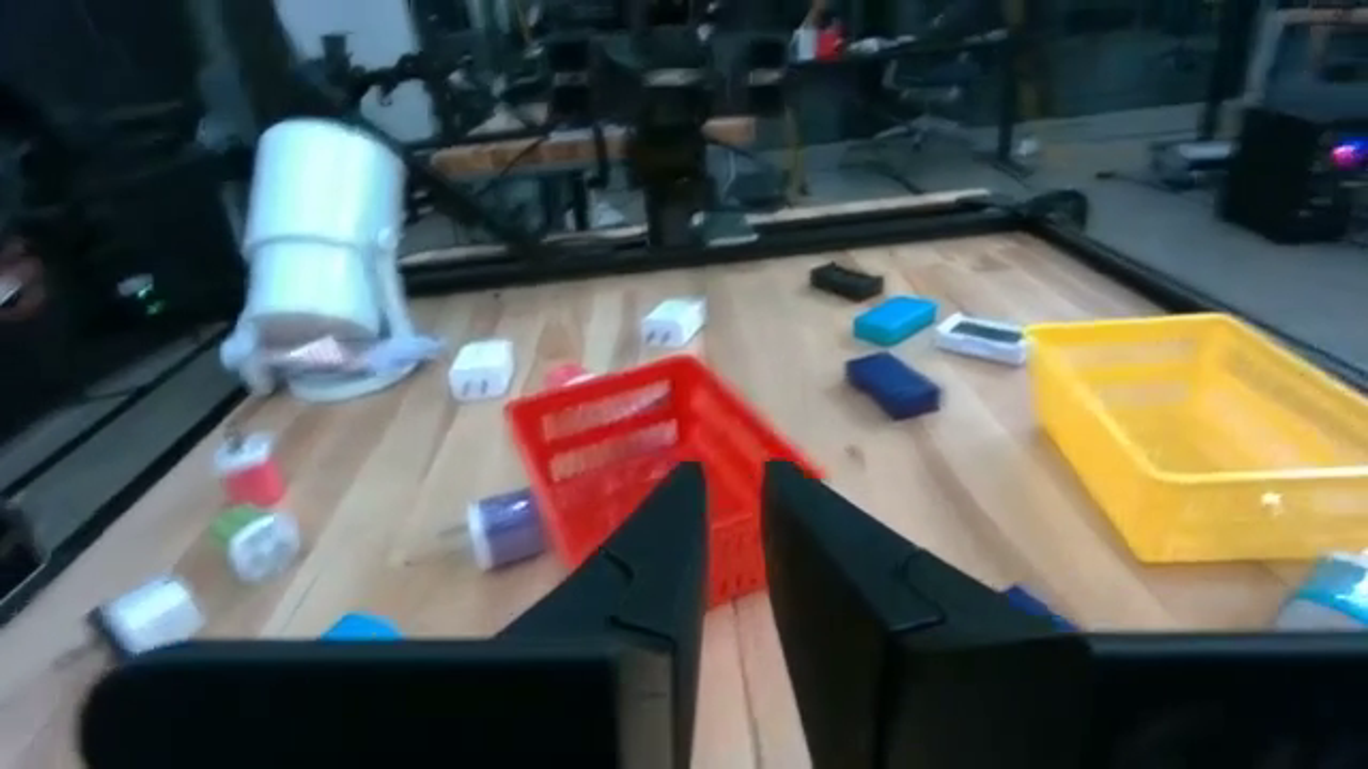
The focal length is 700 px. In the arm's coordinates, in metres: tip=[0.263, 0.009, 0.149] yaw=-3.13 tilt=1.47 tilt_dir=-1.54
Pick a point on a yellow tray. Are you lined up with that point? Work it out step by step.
Yellow tray: pixel (1208, 430)
Going straight down, the gripper lands: below the image
Gap right in the image ~ 0.261 m
Gap up in the image ~ 0.243 m
Image right, in the arm's axes = (cos(yaw), sin(yaw)) = (cos(-3.13), sin(-3.13)) = (-1.000, -0.012)
Image up, in the arm's axes = (-sin(yaw), cos(yaw)) = (0.012, -1.000)
Move = gap right * image right + gap up * image up = 0.261 * (-1.000, -0.012) + 0.243 * (0.012, -1.000) = (-0.258, -0.246) m
Goal = tip + move = (0.263, 0.009) + (-0.258, -0.246) = (0.005, -0.237) m
Length of the move = sqrt((-0.258)**2 + (-0.246)**2) = 0.356 m
Lined up (within 0.02 m)? 0.356 >= 0.02, so no
